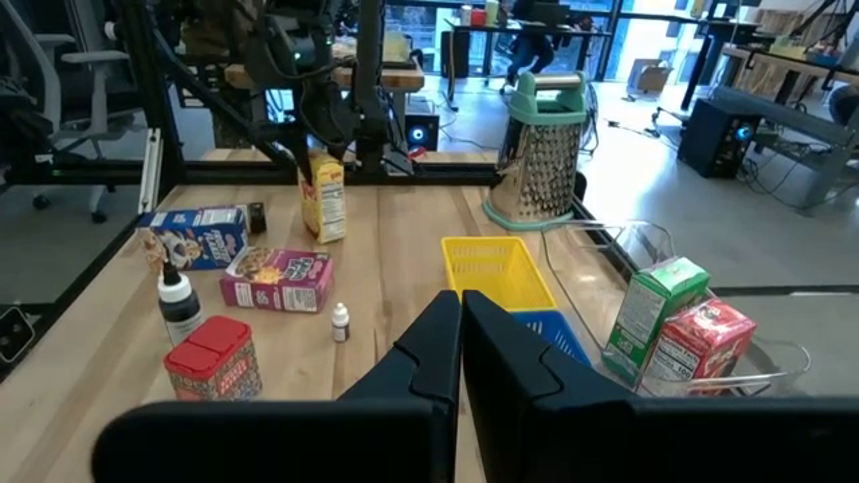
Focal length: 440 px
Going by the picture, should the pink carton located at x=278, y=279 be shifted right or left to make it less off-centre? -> right
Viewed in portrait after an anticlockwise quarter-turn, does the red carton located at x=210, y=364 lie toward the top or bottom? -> bottom
